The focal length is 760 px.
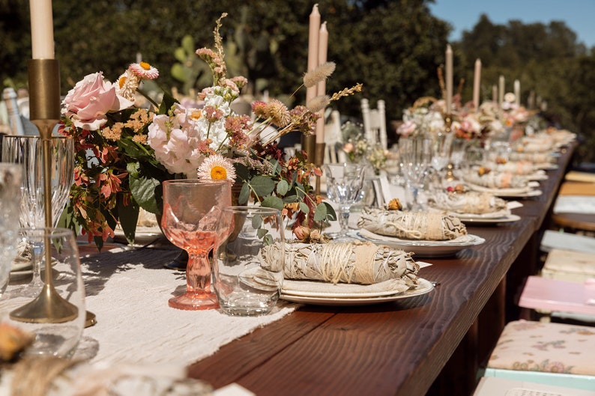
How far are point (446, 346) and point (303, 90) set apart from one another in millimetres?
12169

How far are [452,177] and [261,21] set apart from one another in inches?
457

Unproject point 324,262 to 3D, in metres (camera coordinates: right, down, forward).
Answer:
(0.04, 0.09, 1.11)

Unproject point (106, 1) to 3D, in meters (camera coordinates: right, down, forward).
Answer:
(-4.21, -4.36, 16.69)

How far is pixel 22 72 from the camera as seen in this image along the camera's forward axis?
1586 cm

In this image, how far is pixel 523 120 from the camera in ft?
17.7

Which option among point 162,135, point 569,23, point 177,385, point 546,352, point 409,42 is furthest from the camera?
point 569,23

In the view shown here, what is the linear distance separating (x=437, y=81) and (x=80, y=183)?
1281 cm

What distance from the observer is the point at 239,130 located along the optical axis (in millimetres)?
1210

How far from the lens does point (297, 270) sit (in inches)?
44.3

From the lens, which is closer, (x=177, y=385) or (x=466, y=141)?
(x=177, y=385)

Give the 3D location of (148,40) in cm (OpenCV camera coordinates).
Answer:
(-272, -288, 1380)

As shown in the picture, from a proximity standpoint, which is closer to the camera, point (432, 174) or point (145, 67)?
point (145, 67)

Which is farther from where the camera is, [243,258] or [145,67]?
[145,67]

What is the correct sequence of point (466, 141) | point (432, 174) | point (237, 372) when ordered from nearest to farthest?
point (237, 372) < point (432, 174) < point (466, 141)

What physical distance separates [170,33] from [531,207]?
40.1 feet

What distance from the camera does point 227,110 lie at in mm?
1230

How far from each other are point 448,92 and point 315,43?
1302 mm

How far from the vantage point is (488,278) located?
135 centimetres

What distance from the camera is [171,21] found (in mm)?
13914

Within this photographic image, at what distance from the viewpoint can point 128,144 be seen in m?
1.21

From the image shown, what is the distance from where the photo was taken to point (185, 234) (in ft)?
3.56

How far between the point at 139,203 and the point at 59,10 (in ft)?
60.7
